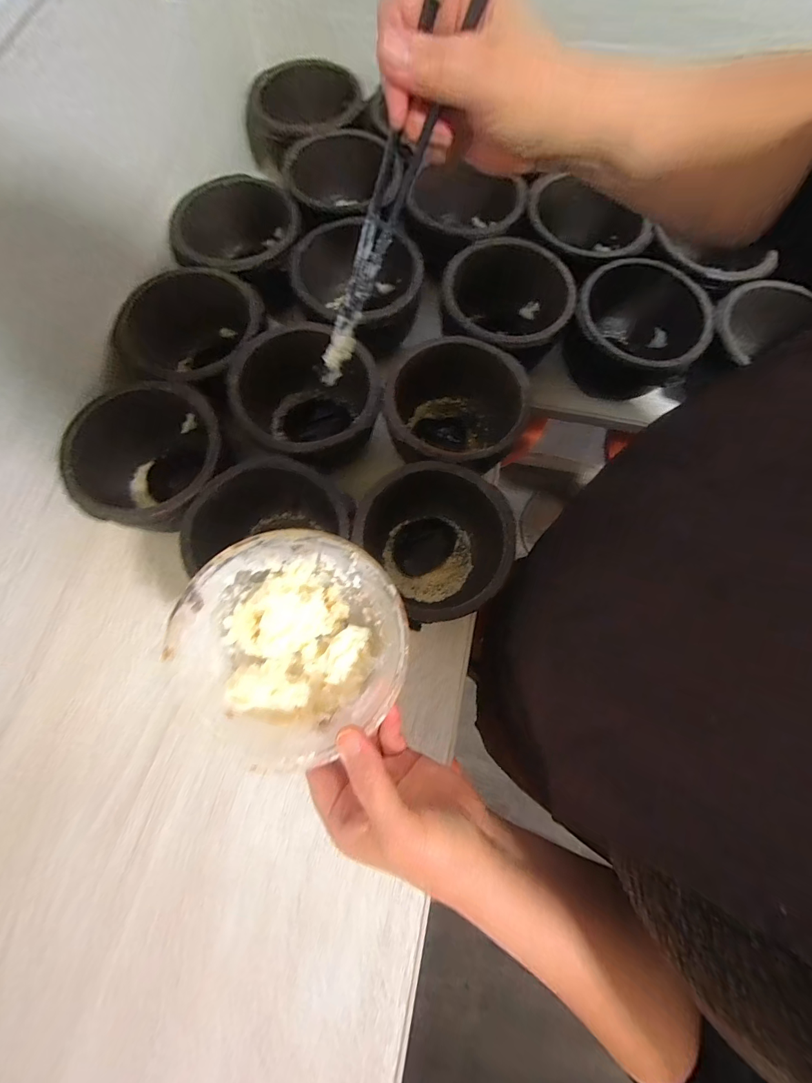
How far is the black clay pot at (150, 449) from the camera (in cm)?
40.0
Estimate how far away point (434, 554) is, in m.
0.351
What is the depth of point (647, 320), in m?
0.422
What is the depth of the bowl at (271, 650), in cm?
27.0
